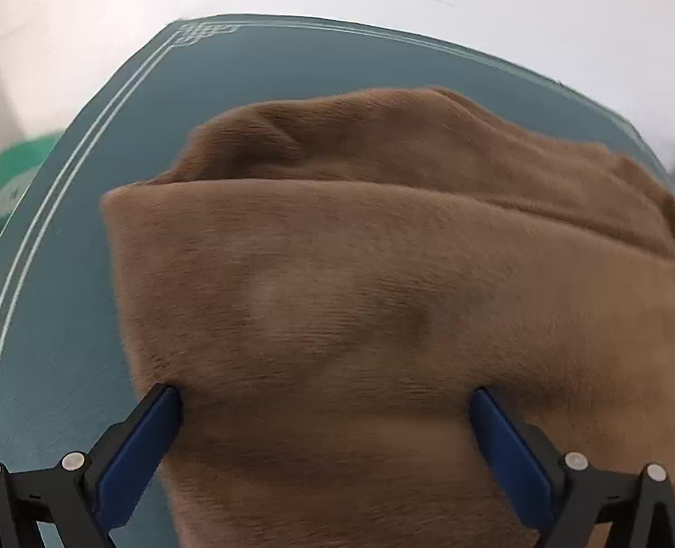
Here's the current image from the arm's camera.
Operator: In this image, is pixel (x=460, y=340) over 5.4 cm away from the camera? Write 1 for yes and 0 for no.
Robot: 1
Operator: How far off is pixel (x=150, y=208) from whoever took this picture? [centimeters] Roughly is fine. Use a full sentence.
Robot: Pixel (x=150, y=208) appears at a camera distance of 11 cm.
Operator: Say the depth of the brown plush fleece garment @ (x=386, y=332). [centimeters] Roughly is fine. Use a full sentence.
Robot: From the viewpoint of this photo, the brown plush fleece garment @ (x=386, y=332) is 11 cm away.
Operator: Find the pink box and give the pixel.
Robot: I'd need a view that shows the pink box, and this one doesn't.
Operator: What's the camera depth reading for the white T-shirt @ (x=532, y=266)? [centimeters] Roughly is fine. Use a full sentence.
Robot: No white T-shirt in view, so I can't say.
